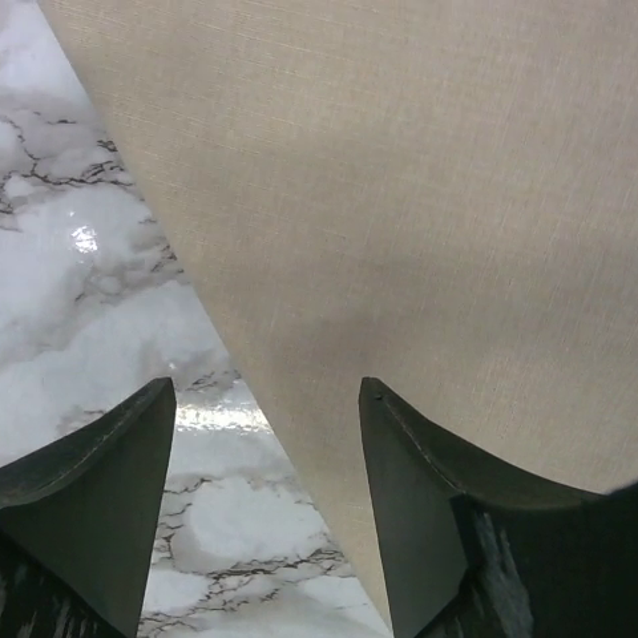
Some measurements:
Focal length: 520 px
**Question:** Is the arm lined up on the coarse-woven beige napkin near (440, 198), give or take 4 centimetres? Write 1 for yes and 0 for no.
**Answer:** 0

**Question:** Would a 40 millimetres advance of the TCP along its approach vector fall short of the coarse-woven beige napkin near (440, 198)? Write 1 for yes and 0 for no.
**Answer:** 1

